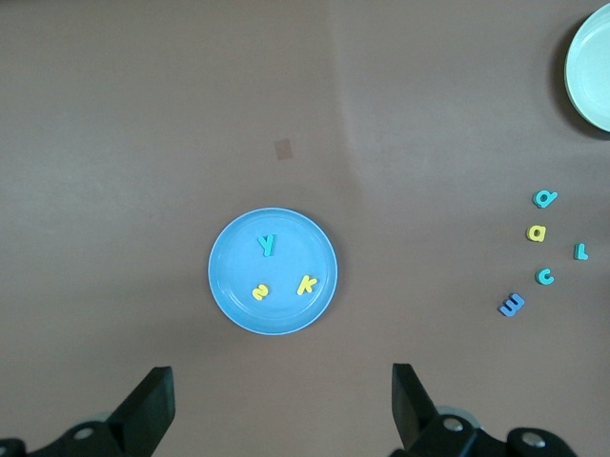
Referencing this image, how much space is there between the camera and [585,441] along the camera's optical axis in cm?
61.4

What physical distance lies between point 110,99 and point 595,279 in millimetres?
820

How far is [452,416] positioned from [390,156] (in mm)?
504

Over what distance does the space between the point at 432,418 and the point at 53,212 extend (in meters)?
0.651

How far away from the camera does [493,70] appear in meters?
0.563

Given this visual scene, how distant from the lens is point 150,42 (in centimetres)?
55.8

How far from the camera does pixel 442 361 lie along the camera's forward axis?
603 mm

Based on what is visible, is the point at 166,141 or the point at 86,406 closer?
the point at 166,141

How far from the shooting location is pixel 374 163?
1.887 ft

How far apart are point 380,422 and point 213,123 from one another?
1.822 feet

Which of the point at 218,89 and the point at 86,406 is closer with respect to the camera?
the point at 218,89

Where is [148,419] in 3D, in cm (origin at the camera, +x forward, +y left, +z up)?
(12.6, 5.5, -6.4)

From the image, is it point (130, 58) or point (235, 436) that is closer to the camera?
point (130, 58)

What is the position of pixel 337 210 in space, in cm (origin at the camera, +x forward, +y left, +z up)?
(58.2, -4.7, 3.4)

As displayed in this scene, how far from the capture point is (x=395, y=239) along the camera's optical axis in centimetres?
58.6

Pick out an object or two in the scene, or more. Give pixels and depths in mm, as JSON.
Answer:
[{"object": "round blue plate", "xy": [230, 287], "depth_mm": 582}]

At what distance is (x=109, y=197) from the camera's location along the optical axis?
0.580 meters

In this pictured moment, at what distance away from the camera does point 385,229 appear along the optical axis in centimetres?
58.4
